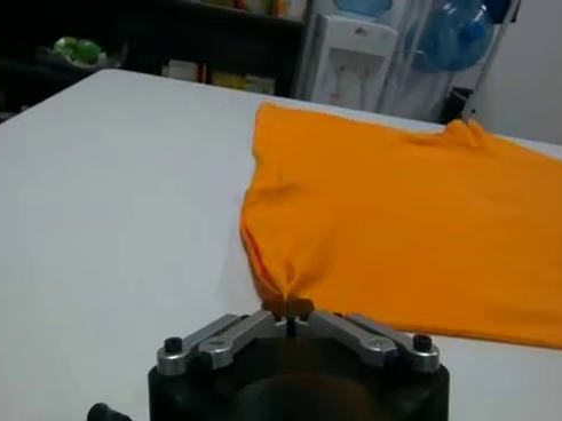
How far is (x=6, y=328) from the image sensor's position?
0.637 feet

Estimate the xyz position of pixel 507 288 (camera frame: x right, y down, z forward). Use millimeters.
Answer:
(181, 63, 304)

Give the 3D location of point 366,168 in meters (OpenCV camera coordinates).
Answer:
(0.104, -0.051, 0.462)

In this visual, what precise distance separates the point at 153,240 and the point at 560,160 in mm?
665

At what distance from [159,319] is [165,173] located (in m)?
0.187

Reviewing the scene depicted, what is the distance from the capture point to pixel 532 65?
1.969 metres

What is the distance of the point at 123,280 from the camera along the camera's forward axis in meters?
0.239

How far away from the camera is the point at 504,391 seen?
0.220 meters

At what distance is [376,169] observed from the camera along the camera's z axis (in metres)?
0.464

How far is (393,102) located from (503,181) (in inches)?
65.52

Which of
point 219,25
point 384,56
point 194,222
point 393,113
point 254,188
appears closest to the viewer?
point 194,222

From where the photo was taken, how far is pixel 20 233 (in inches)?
10.17

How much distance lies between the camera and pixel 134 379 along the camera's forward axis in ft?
0.607

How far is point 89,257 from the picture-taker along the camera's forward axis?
251 mm

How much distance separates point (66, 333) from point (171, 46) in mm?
1912

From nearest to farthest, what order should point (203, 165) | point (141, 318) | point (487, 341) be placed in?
point (141, 318) → point (487, 341) → point (203, 165)

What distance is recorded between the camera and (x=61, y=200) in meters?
0.301

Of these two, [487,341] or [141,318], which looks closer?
[141,318]

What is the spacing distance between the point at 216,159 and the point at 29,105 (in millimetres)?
1993

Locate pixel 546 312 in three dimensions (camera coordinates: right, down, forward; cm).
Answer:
(19.9, 7.7, 28.6)

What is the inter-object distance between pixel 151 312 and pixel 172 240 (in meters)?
0.072

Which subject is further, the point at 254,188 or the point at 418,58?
the point at 418,58
